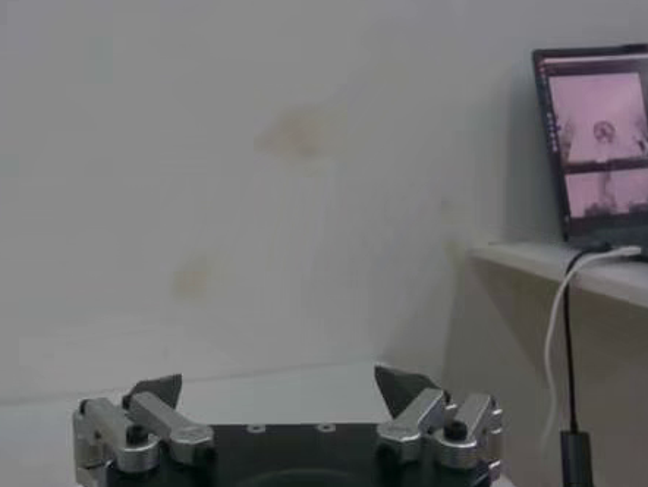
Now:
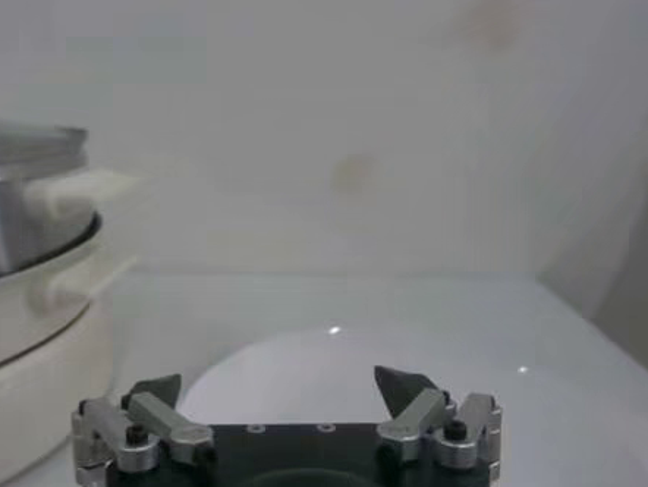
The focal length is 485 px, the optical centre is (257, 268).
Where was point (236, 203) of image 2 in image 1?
[73, 323]
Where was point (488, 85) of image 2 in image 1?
[303, 190]
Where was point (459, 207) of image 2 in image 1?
[297, 302]
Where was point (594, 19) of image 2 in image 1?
[380, 130]
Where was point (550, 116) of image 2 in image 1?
[362, 212]
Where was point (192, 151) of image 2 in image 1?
[19, 276]
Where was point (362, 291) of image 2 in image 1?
[211, 399]
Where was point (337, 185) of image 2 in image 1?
[176, 294]
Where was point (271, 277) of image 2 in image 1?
[118, 397]
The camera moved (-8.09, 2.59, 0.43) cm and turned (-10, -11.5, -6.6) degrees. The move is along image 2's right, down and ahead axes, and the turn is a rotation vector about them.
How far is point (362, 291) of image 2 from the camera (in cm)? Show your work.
Match in image 1: (211, 399)
Lens distortion: small
Corrected for the turn = (211, 399) rotated by (10, 11.5, 6.6) degrees = (299, 311)
Shift in x = 299 - 362 = -63 px
Pixels from centre = 299 - 257 = 42 px
Depth = (focal length × move right - pixels from centre × move ahead) / shift = (485 × (-8.09) - 42 × 0.43) / (-63) = (-3923.65 - 18.06) / (-63) = -3941.71 / (-63) = 62.6 cm
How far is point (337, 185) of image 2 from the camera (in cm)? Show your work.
Match in image 1: (176, 294)
Lens distortion: small
Corrected for the turn = (176, 294) rotated by (10, 11.5, 6.6) degrees = (276, 205)
Shift in x = 276 - 337 = -61 px
Pixels from centre = 276 - 257 = 19 px
Depth = (focal length × move right - pixels from centre × move ahead) / shift = (485 × (-8.09) - 19 × 0.43) / (-61) = (-3923.65 - 8.17) / (-61) = -3931.82 / (-61) = 64.5 cm
